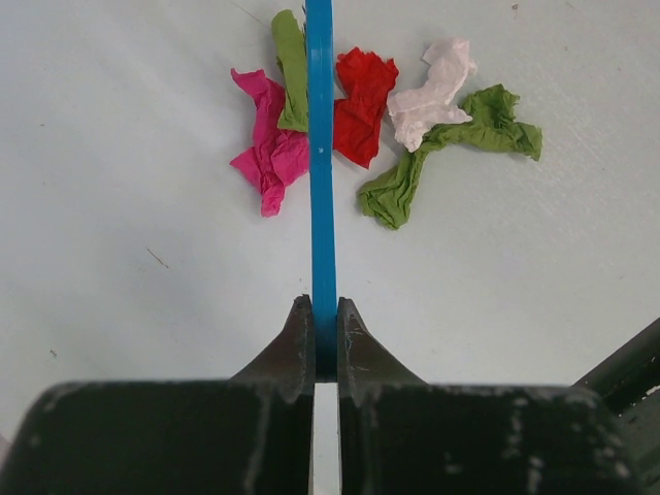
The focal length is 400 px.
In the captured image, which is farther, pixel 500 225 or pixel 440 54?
pixel 500 225

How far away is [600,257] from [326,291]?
10.87 inches

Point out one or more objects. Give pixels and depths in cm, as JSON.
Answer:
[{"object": "paper scraps", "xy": [361, 103], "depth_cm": 29.4}]

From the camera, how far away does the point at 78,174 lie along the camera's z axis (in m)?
0.337

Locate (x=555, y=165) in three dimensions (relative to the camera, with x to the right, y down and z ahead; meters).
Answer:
(0.167, -0.064, 0.300)

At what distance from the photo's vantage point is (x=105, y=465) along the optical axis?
0.031 meters

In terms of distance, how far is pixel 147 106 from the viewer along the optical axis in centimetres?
32.2

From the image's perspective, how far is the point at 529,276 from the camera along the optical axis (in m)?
0.315

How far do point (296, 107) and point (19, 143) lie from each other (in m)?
0.246

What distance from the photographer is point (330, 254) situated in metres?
0.129

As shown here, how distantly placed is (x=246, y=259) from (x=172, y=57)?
0.170 m

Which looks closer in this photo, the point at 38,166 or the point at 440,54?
the point at 440,54

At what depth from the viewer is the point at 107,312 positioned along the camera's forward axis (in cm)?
35.5

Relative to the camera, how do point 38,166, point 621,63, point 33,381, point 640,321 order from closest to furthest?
point 621,63 → point 640,321 → point 38,166 → point 33,381

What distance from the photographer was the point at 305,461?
63 millimetres

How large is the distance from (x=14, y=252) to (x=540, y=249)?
446 millimetres

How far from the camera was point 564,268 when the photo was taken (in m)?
0.312

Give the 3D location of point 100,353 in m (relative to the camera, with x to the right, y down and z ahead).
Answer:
(-0.211, 0.093, 0.362)
